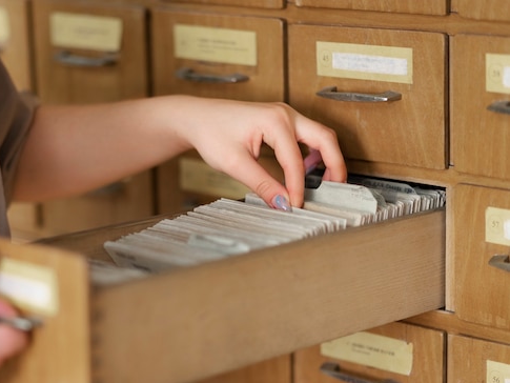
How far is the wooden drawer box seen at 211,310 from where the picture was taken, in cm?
roughly 133.7 cm

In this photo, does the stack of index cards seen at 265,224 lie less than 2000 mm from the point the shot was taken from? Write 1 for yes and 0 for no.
1

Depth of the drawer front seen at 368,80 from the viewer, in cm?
roughly 157.0 cm

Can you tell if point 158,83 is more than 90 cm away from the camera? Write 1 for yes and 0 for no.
1

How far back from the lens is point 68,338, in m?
roughly 1.271 m

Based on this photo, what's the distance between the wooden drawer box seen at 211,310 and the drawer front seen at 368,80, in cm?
roughly 33.6 cm

